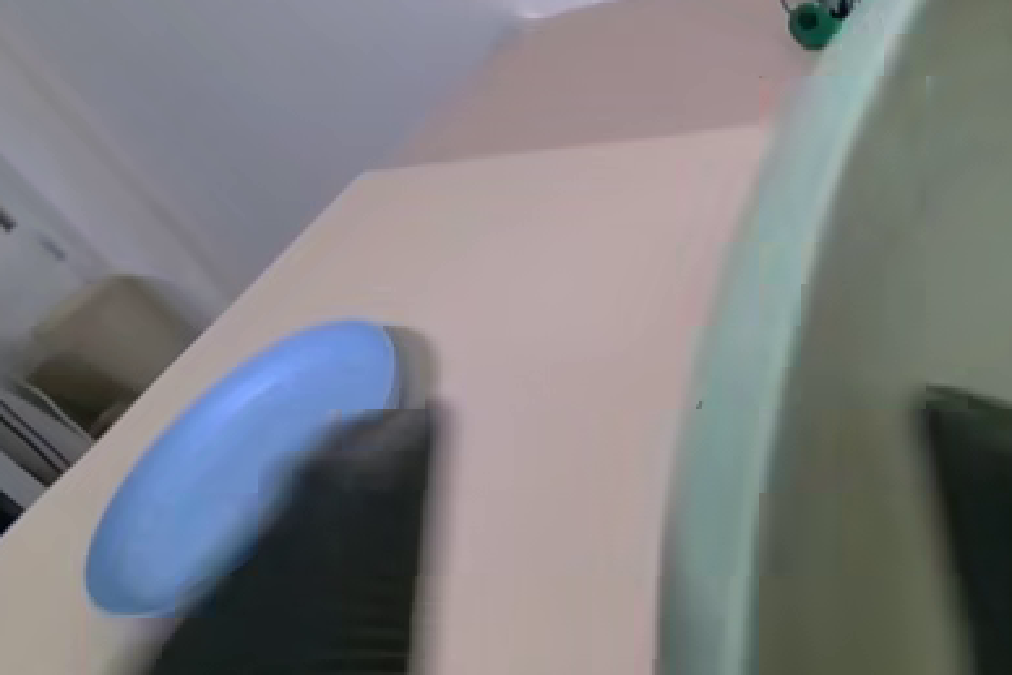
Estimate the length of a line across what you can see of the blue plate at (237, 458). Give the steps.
True span: about 19.9 cm
Opposite edges: (92, 600), (374, 326)
Span in pixels = sqrt((374 - 92)^2 + (600 - 326)^2) = 393 px
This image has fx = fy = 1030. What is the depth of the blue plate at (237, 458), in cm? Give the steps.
Distance from the camera = focal length * true span / span in pixels = 1030 * 19.9 / 393 = 52.2 cm
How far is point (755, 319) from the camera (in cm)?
8.4
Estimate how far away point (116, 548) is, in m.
0.545
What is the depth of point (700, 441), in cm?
8.6
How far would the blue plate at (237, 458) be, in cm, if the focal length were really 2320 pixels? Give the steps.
Distance from the camera = focal length * true span / span in pixels = 2320 * 19.9 / 393 = 117.5 cm
